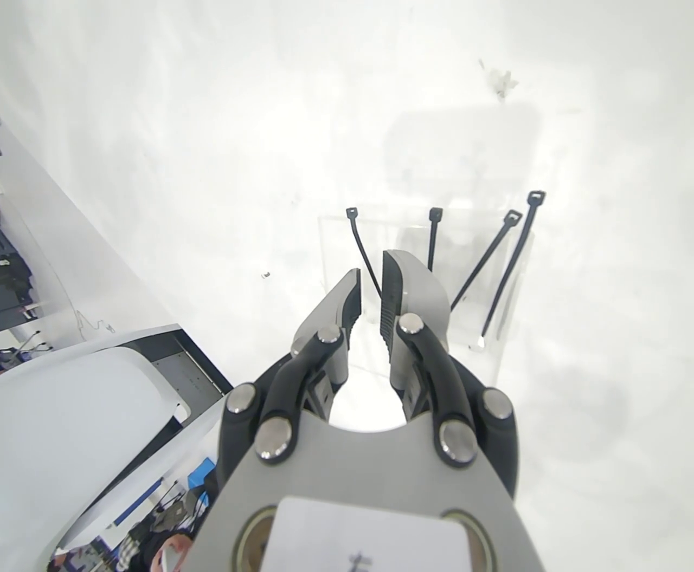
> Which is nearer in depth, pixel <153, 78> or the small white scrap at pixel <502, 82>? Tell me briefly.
Looks like the small white scrap at pixel <502, 82>.
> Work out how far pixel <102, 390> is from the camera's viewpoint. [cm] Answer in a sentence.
It's about 32.0 centimetres away.
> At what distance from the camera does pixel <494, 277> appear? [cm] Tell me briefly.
13.5 centimetres from the camera.
